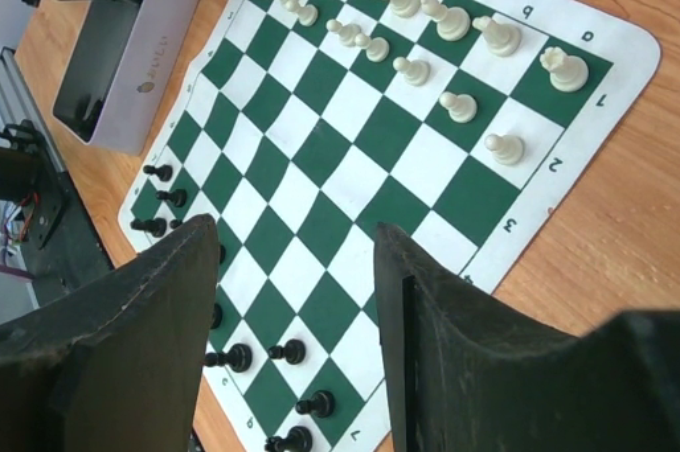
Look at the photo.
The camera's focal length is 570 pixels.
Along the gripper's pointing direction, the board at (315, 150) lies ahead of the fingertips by 6.8 in.
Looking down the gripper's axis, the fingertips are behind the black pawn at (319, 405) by 0.9 in.
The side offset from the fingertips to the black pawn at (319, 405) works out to 0.3 in right.
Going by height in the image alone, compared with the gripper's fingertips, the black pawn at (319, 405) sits lower.
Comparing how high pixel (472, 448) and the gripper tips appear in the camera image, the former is lower.
